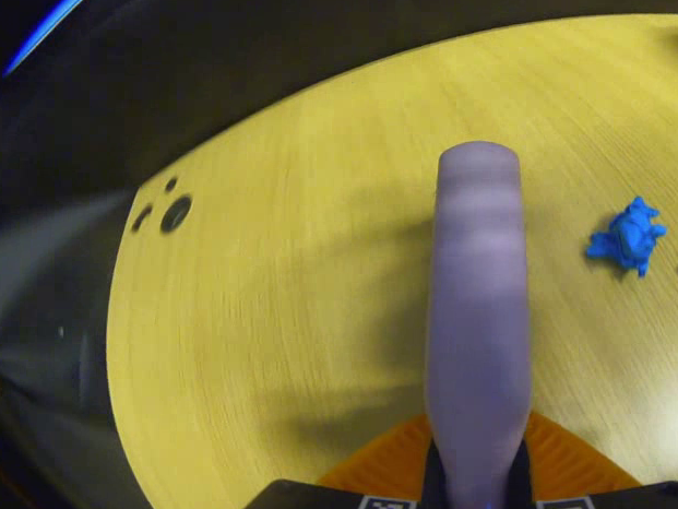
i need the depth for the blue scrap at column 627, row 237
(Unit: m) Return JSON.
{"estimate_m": 0.138}
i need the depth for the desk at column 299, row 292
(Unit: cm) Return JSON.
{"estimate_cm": 23.6}
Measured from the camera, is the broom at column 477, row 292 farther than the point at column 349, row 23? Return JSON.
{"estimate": false}
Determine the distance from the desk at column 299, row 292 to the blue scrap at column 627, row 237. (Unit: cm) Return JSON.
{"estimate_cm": 20.6}
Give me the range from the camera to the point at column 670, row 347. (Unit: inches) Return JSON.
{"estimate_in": 4.4}
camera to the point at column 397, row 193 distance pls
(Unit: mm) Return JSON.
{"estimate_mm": 238}
